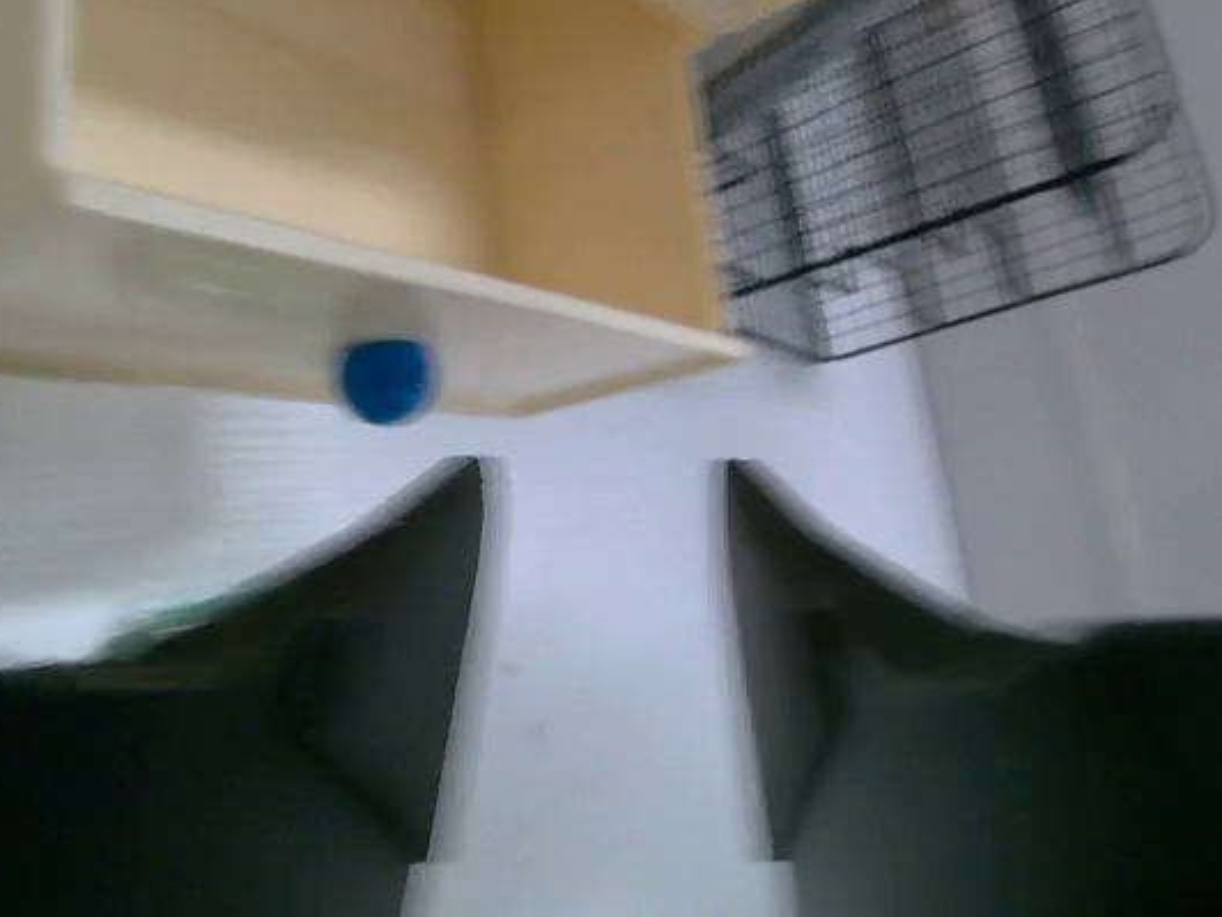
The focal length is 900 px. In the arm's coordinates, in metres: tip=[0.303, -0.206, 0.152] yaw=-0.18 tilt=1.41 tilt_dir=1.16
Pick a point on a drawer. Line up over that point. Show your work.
Drawer: pixel (256, 95)
Where the gripper would land: (132, 582)
Gap right in the image ~ -0.033 m, after correcting for the viewing angle (in raw pixels, the point is right of the landing spot)
Gap up in the image ~ 0.094 m
Image right, in the arm's axes = (cos(yaw), sin(yaw)) = (cos(-0.18), sin(-0.18)) = (0.984, -0.179)
Image up, in the arm's axes = (-sin(yaw), cos(yaw)) = (0.179, 0.984)
Move = gap right * image right + gap up * image up = -0.033 * (0.984, -0.179) + 0.094 * (0.179, 0.984) = (-0.016, 0.098) m
Target = tip + move = (0.303, -0.206) + (-0.016, 0.098) = (0.287, -0.108) m
Length of the move = sqrt((-0.016)**2 + 0.098**2) = 0.099 m
Lined up to begin with (within 0.02 m)? 0.099 >= 0.02, so no
